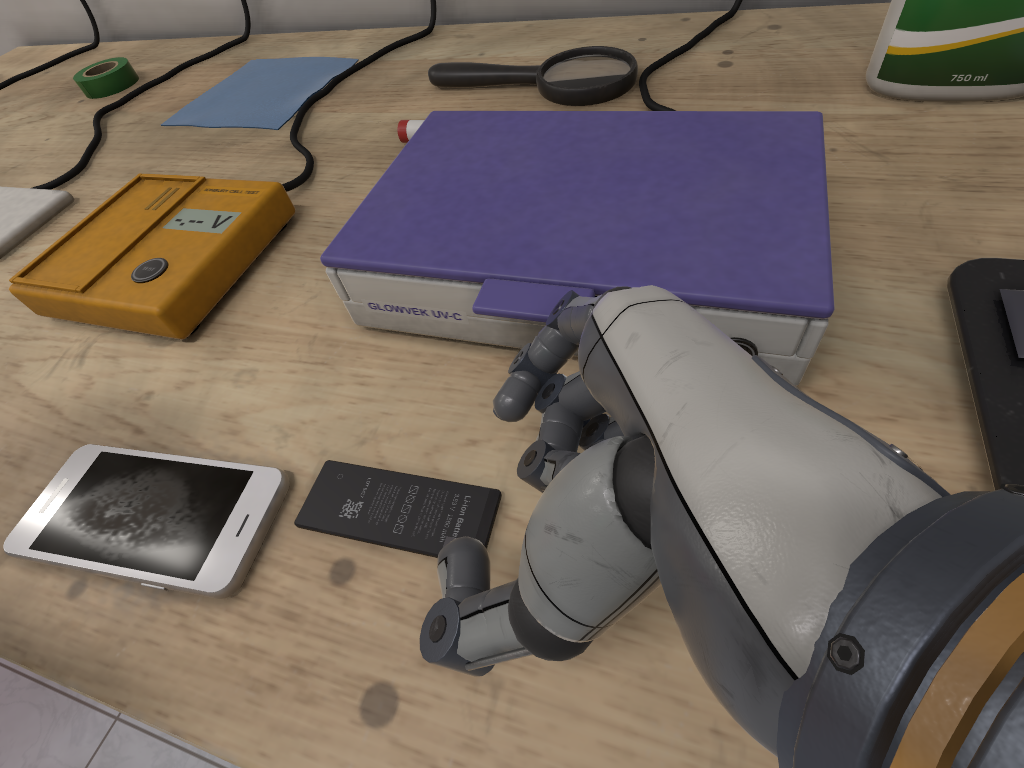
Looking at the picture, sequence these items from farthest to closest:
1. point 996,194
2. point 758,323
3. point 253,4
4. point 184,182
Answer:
point 253,4 → point 184,182 → point 996,194 → point 758,323

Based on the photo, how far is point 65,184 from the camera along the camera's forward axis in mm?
477

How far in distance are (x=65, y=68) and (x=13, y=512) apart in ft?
2.400

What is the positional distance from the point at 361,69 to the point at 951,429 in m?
0.582

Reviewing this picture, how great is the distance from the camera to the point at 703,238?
0.228m

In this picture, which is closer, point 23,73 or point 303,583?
point 303,583

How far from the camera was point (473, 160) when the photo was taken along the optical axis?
29.5 cm

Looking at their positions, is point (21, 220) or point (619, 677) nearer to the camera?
point (619, 677)

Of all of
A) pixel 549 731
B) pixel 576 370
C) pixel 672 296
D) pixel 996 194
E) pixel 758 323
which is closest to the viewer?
pixel 672 296

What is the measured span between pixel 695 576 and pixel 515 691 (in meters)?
0.132

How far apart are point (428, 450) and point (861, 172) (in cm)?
31.3

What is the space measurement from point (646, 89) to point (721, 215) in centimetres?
23.9

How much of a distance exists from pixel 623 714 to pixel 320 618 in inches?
4.63

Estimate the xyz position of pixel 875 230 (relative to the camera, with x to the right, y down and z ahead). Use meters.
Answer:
(0.202, -0.085, 0.292)

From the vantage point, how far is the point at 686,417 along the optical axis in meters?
0.092

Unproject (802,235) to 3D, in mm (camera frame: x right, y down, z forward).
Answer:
(122, -62, 220)

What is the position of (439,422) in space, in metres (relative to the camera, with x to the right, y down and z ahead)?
(-0.035, 0.019, 0.255)

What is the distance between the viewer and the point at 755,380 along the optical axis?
0.317 ft

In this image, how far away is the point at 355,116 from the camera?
18.78 inches

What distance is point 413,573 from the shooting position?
8.32 inches

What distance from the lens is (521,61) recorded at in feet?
1.634

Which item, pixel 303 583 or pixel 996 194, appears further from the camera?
pixel 996 194

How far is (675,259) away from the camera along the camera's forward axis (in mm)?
222
